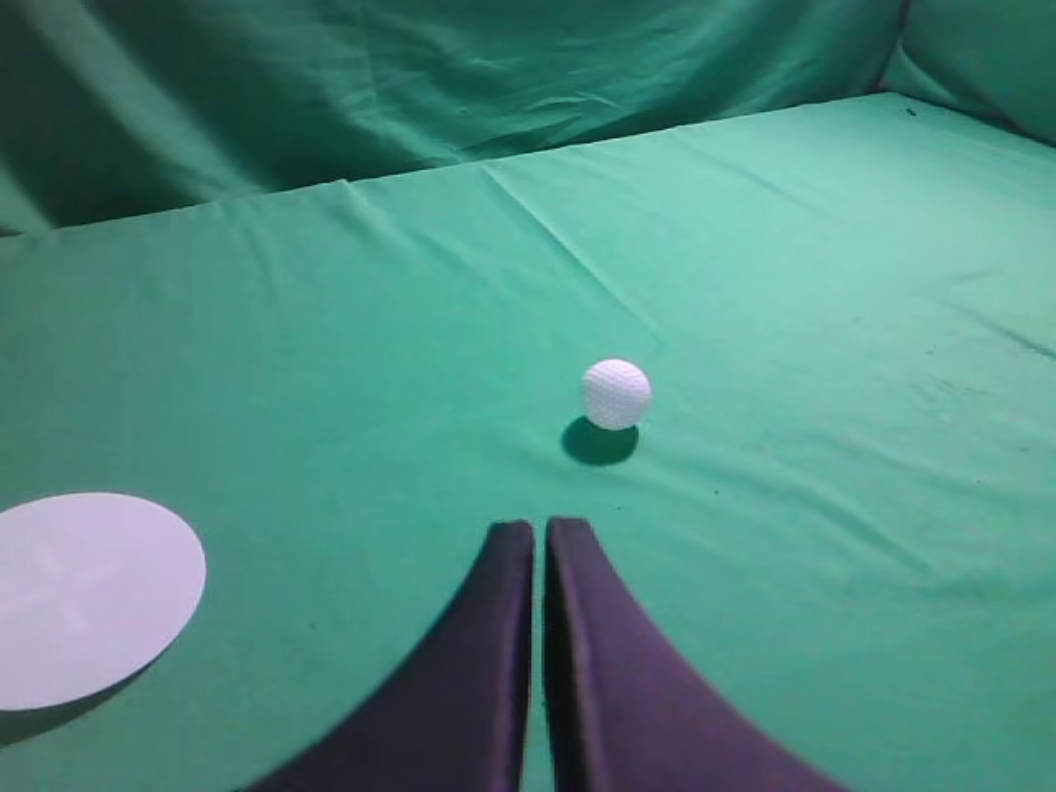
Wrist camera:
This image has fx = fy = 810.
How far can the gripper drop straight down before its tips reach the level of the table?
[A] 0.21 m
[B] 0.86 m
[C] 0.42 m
A
